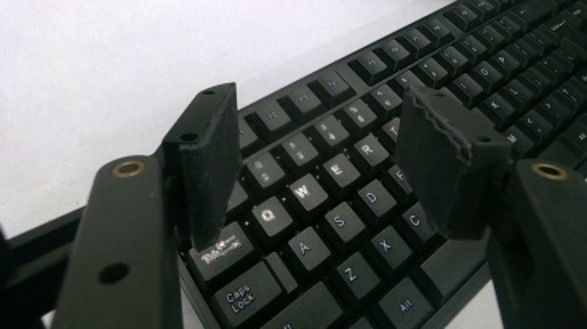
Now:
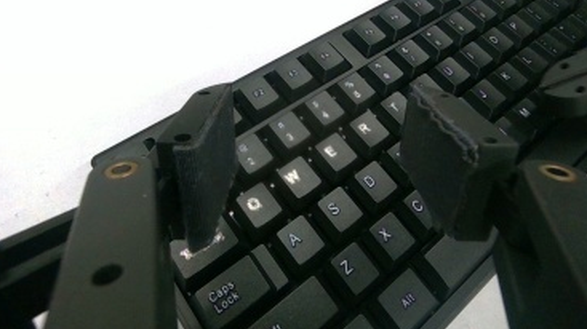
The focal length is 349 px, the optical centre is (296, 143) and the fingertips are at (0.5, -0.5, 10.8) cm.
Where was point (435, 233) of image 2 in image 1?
[430, 247]
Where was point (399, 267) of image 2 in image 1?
[397, 275]
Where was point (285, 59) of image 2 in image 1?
[296, 85]
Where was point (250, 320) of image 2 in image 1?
[263, 319]
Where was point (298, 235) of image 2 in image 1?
[307, 244]
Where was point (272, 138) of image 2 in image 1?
[284, 156]
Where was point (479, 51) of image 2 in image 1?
[471, 82]
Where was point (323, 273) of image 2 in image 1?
[329, 279]
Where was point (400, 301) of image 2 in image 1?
[399, 306]
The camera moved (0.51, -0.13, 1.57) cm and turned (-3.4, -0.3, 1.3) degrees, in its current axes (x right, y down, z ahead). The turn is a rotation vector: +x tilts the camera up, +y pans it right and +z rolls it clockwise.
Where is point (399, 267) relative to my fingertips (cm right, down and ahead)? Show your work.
Match in image 1: (397, 275)
Lens distortion: small
With the camera's turn undone = (397, 275) rotated by (3.4, 0.3, -1.3) degrees = (400, 250)
Parallax in y = 250 − 267 = -17 px
Pixels from centre = 250 − 143 = 107 px
Depth = (focal length × move down − pixels from centre × move ahead) / parallax = (349 × (-0.13) − 107 × 1.57) / (-17) = (-45.37 − 167.99) / (-17) = -213.36 / (-17) = 12.6 cm
Right of the camera = (x − centre x) × depth / focal length = (399 − 296) × 12.6 / 349 = 3.7 cm
Down from the camera = (y − centre y) × depth / focal length = (267 − 143) × 12.6 / 349 = 4.5 cm
Offset = (right, down, depth) − fingertips = (3.7, 4.5, 12.6) − (0.5, -0.5, 10.8) = (3.2, 5.0, 1.8) cm
Would the fingertips close on that exact spot? no
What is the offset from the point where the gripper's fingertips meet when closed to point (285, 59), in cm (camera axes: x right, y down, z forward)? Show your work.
Match in image 1: (296, 85)
Lens distortion: small
With the camera's turn undone = (296, 85) rotated by (3.4, 0.3, -1.3) degrees = (296, 63)
Parallax in x = 296 − 285 = 11 px
Pixels from centre = 296 − 296 = 0 px
Depth = (focal length × move right − pixels from centre × move ahead) / parallax = (349 × 0.51 − 0 × 1.57) / 11 = (177.99 − 0) / 11 = 177.99 / 11 = 16.2 cm
Right of the camera = (x − centre x) × depth / focal length = (285 − 296) × 16.2 / 349 = -0.5 cm
Down from the camera = (y − centre y) × depth / focal length = (59 − 143) × 16.2 / 349 = -3.9 cm
Offset = (right, down, depth) − fingertips = (-0.5, -3.9, 16.2) − (0.5, -0.5, 10.8) = (-1.0, -3.4, 5.4) cm
Would the fingertips close on that exact spot? no
